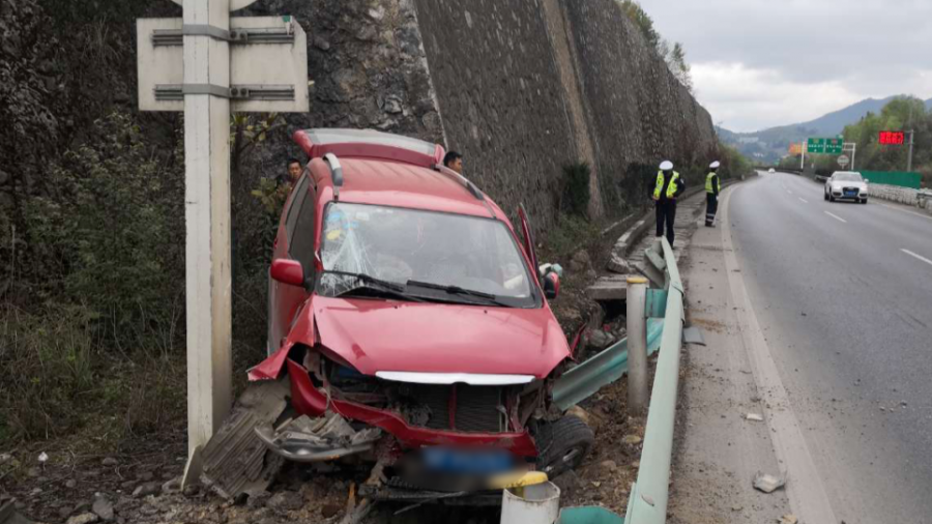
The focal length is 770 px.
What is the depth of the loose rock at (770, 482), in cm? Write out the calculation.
Endpoints: (753, 479), (783, 488)
Actual size ≈ 20.0 cm
Apparent size = √((783 - 753)² + (488 - 479)²) = 31 px
Distance = focal length × actual size / apparent size = 770 × 20.0 / 31 = 496.8 cm
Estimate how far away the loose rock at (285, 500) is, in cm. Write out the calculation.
Endpoints: (266, 502), (304, 502)
Actual size ≈ 21.9 cm
Apparent size = 304 - 266 = 38 px
Distance = focal length × actual size / apparent size = 770 × 21.9 / 38 = 443.8 cm
